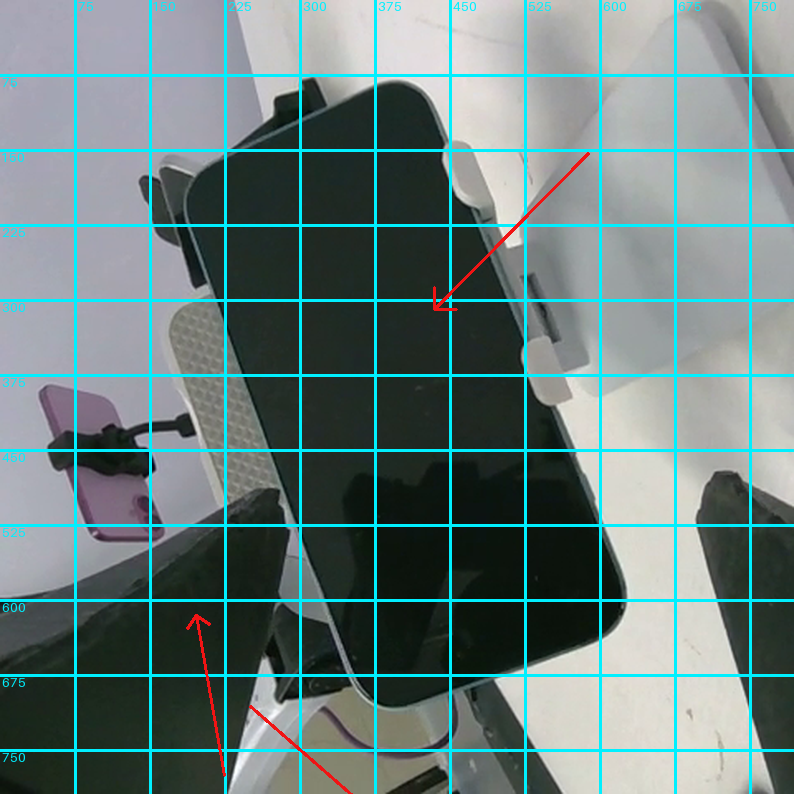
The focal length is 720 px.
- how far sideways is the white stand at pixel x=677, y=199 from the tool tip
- 1.7 inches to the right.
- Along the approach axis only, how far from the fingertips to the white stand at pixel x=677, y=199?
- 2.5 inches.
